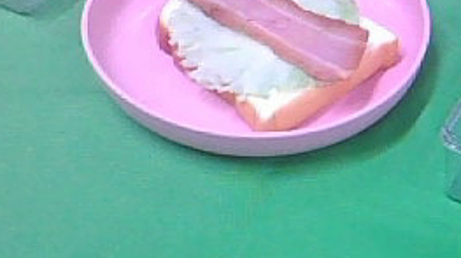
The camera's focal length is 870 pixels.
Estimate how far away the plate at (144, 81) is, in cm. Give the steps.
Real size ≈ 20.1 cm
Opposite edges: (83, 36), (428, 36)
Apparent size = 428 - 83 = 345 px
Depth = focal length × real size / apparent size = 870 × 20.1 / 345 = 50.7 cm
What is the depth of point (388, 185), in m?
0.475
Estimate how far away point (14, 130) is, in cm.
49.4
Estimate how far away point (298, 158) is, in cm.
48.5
